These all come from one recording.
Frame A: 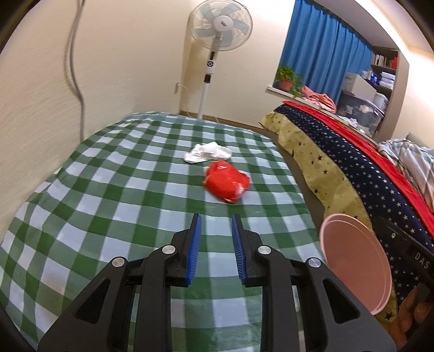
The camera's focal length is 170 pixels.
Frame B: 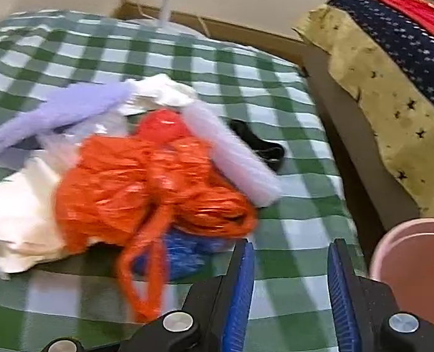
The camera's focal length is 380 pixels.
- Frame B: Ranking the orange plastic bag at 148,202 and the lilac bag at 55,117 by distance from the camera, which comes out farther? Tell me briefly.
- That's the lilac bag.
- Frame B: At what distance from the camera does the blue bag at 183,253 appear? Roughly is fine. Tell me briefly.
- 24 cm from the camera.
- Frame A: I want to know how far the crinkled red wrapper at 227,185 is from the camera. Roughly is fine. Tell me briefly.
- Approximately 25 cm.
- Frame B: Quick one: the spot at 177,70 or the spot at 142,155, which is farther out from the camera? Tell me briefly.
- It would be the spot at 177,70.
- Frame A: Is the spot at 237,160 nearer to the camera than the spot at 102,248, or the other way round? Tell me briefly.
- The spot at 102,248, it seems.
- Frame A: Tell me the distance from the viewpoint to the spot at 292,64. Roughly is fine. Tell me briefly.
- 166 cm or so.
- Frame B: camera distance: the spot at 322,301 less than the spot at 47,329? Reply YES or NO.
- NO
